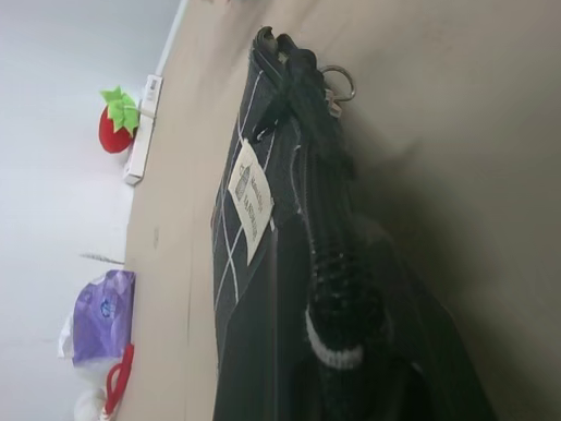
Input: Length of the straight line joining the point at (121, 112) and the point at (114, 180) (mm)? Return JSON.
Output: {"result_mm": 165}
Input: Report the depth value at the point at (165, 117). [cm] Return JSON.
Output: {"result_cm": 67.5}
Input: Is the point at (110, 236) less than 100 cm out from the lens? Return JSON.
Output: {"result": true}
